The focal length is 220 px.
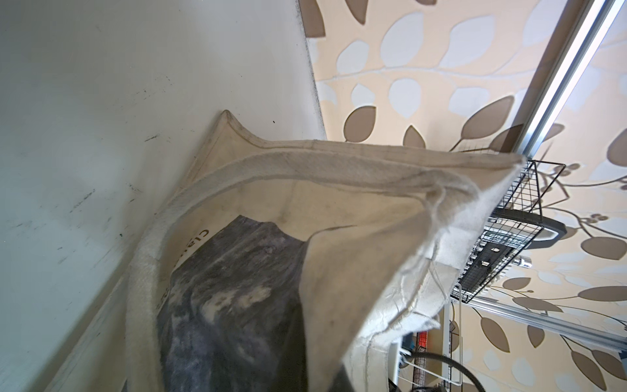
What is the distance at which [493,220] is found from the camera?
1.310 ft

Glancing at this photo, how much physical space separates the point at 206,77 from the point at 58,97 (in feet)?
0.413

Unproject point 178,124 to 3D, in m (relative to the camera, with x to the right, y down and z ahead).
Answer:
(-0.137, -0.068, 0.221)

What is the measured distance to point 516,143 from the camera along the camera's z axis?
428 mm

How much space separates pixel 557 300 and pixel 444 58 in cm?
87.9

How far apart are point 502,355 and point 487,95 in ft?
2.982

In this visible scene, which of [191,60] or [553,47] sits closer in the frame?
[191,60]

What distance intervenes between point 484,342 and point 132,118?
1.196 m

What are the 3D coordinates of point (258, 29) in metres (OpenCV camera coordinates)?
(-0.077, -0.219, 0.307)

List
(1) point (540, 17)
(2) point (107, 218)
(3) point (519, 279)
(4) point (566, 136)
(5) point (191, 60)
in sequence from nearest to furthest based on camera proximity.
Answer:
(2) point (107, 218), (5) point (191, 60), (1) point (540, 17), (4) point (566, 136), (3) point (519, 279)

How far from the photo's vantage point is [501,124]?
1.411 feet

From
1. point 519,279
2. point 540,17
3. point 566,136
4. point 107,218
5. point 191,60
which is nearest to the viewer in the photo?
point 107,218

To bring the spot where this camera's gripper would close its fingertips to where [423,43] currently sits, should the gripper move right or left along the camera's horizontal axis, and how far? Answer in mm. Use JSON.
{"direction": "right", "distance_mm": 198}

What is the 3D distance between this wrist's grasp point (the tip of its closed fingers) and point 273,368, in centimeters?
2.7

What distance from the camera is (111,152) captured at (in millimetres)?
176

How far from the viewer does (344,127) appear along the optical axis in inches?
22.46

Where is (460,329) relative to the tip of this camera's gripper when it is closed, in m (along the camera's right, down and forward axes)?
(0.586, 0.443, 0.773)

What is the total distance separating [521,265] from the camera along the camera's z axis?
0.447 m

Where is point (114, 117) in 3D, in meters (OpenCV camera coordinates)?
(-0.160, -0.059, 0.175)

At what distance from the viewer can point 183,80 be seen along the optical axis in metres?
0.220

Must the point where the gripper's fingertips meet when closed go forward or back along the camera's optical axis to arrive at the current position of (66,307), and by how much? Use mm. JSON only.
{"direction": "forward", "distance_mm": 69}

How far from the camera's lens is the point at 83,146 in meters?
0.161

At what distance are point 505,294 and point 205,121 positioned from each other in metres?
1.114

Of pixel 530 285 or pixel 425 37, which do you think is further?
pixel 530 285

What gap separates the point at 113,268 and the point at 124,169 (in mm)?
79

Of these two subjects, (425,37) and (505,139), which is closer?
(425,37)

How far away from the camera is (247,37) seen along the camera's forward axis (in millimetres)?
290
